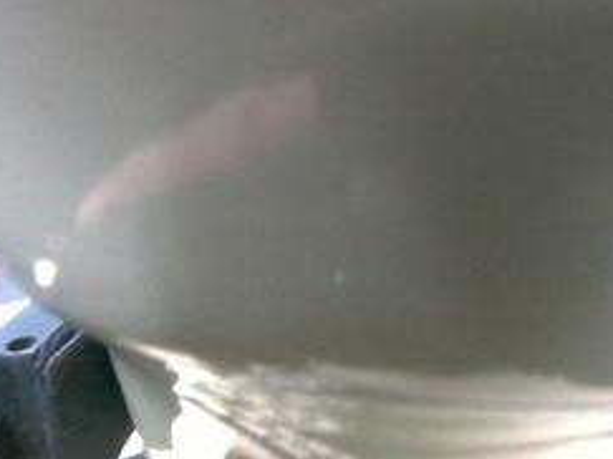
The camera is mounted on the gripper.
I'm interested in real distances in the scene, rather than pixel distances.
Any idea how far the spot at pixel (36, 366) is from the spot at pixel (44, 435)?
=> 0.9 cm.
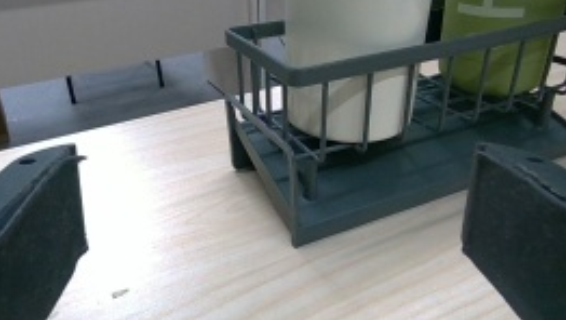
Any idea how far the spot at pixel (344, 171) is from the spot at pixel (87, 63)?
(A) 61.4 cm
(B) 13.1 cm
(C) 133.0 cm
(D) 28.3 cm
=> (C) 133.0 cm
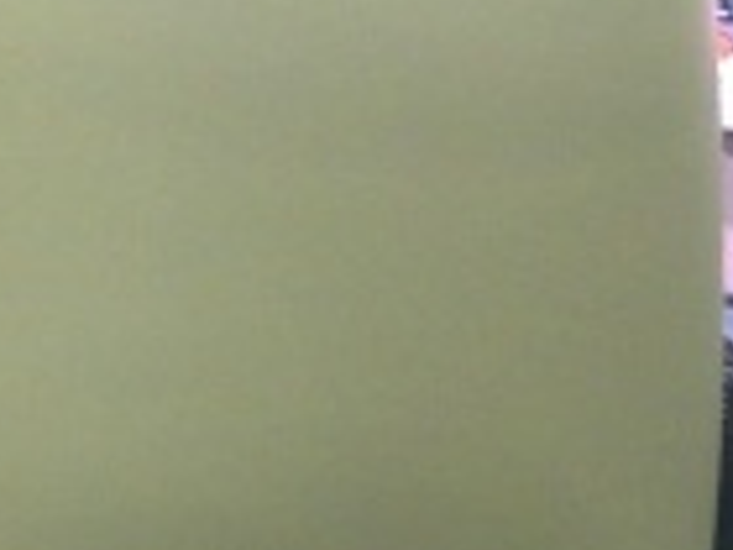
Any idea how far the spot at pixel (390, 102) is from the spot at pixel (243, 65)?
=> 0.7 cm.
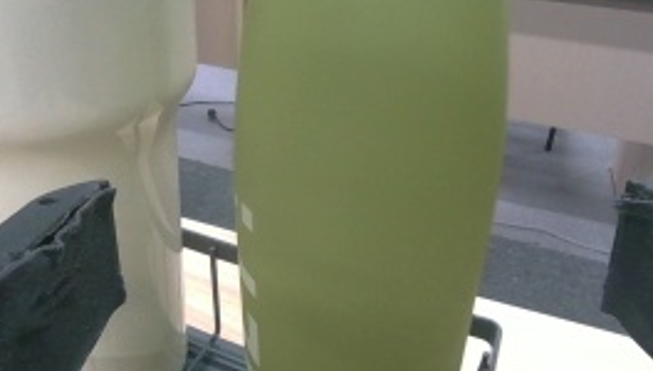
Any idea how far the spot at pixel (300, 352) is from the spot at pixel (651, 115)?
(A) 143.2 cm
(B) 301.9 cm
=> (A) 143.2 cm
